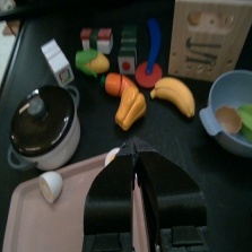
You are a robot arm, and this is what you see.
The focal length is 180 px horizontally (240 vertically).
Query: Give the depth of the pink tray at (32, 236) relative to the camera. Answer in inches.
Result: approximately 10.7 inches
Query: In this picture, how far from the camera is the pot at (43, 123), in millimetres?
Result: approximately 287 millimetres
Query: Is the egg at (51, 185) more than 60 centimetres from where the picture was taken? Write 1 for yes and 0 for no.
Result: 0
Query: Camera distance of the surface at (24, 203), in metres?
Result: approximately 0.295 metres
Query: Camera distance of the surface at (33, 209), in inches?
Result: approximately 11.5 inches
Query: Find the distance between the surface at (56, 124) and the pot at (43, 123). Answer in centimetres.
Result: approximately 2.1 centimetres
